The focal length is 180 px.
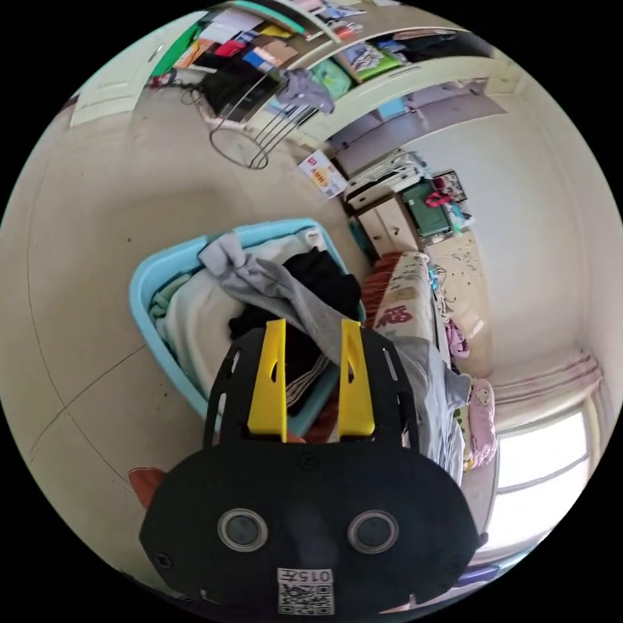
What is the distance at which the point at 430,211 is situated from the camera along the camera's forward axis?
1.617 meters

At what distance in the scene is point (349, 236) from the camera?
1816 mm

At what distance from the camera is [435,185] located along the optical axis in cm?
149.1

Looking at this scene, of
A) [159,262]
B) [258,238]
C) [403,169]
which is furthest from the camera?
[403,169]

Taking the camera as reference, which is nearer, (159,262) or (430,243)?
(159,262)

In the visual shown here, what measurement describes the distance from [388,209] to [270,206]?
1.235 m

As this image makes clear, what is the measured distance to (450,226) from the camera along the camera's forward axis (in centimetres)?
157.4

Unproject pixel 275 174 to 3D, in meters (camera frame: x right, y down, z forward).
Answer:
(-0.277, -1.043, 1.160)

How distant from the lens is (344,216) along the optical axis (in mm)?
1857

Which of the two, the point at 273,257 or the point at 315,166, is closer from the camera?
the point at 273,257

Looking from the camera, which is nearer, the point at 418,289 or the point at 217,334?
the point at 217,334

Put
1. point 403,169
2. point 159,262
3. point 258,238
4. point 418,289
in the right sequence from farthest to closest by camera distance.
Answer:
point 403,169 → point 418,289 → point 258,238 → point 159,262

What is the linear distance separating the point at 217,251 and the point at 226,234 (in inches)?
1.78

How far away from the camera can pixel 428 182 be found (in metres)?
1.471

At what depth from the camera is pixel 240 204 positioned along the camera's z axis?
863 millimetres

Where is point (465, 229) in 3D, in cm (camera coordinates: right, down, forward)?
(194.8, -106.3, 171.3)

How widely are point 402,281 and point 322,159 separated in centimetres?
135.3

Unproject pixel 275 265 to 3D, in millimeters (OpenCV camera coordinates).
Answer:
(-95, -124, 481)

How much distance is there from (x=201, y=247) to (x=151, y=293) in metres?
0.162

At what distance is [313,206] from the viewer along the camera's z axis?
1.430 metres

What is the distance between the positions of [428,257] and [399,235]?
401 millimetres

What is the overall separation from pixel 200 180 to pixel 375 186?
66.38 inches

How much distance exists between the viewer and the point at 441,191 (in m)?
1.466
